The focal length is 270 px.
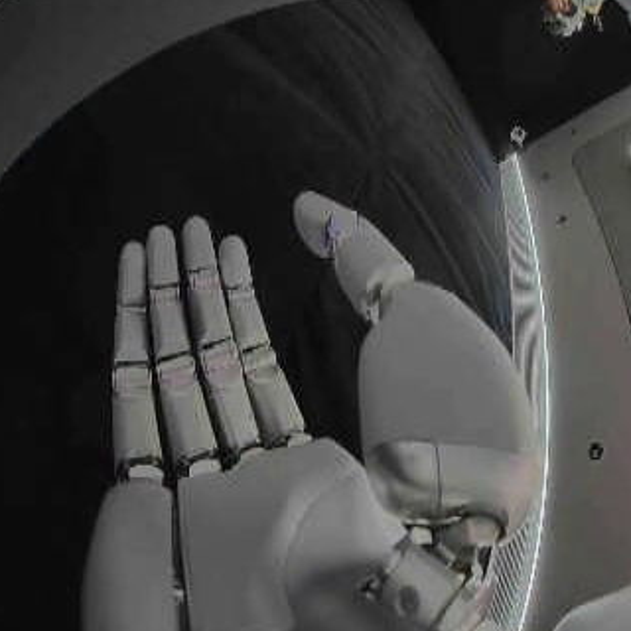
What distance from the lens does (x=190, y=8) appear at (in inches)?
6.80

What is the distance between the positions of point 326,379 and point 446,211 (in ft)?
3.64

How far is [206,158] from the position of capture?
0.54 meters

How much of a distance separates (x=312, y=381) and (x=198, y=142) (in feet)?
1.73

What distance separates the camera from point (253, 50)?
0.68 m

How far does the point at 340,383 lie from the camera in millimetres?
672

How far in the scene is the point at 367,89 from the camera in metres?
1.05

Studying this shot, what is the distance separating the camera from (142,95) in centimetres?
45.3

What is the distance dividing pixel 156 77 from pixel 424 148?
52.34 inches

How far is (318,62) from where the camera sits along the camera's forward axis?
870 millimetres

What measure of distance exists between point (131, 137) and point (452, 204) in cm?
154.5

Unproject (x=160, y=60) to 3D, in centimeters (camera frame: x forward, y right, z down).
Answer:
(48.5, -39.8, -51.7)

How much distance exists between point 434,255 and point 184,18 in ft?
3.81

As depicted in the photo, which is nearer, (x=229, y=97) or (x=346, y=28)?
(x=229, y=97)

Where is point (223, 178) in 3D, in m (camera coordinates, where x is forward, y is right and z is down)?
(0.563, -0.213, -0.253)

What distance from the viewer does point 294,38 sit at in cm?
81.2

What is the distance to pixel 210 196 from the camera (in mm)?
536

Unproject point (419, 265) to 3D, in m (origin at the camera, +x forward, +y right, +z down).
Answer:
(1.024, 0.419, -0.159)

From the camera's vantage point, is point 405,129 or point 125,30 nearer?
point 125,30

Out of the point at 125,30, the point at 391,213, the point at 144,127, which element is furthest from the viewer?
the point at 391,213

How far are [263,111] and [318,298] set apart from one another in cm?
46.0

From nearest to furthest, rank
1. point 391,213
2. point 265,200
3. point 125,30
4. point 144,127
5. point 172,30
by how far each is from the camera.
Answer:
point 125,30 < point 172,30 < point 144,127 < point 265,200 < point 391,213
